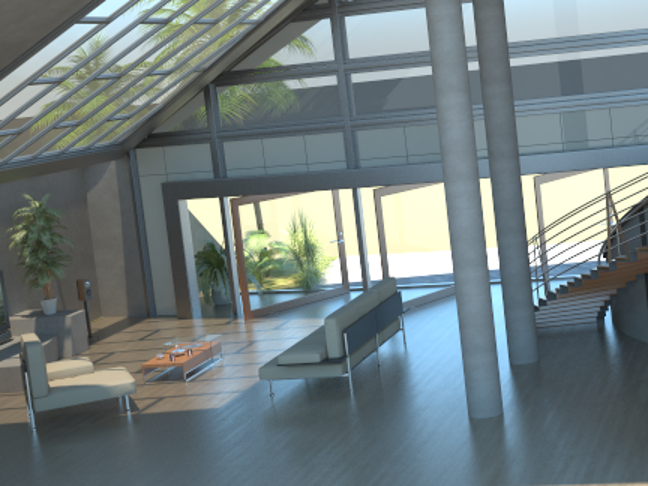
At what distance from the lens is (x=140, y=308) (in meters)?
23.4

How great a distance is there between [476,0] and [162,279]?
9.21m

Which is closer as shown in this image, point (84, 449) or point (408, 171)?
point (84, 449)

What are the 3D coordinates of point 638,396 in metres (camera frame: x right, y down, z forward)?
(3.38, 1.67, 14.13)

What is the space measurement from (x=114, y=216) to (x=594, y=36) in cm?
890

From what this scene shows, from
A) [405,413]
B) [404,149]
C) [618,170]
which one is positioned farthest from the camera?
[618,170]

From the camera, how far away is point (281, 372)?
641 inches

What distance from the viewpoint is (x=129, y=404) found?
668 inches

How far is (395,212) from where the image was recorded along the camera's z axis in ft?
67.8

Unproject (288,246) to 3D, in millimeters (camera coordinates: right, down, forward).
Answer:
(-567, 58, 22274)

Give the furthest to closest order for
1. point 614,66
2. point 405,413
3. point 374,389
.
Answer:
point 614,66, point 374,389, point 405,413

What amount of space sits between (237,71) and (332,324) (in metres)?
6.89

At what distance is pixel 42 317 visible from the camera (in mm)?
20699

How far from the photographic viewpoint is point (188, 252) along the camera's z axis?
2244cm

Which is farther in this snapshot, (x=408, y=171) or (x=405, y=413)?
(x=408, y=171)

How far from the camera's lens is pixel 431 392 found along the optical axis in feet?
51.0

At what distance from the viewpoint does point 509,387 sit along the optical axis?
1525cm

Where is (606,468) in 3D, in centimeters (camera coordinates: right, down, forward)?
(255, 205, 1191)

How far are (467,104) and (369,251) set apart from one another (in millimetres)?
14449

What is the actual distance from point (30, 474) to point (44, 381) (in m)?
1.96

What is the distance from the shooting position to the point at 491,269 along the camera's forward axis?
23.5 meters

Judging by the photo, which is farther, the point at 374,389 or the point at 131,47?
the point at 131,47

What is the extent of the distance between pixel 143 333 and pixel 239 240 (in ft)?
6.88
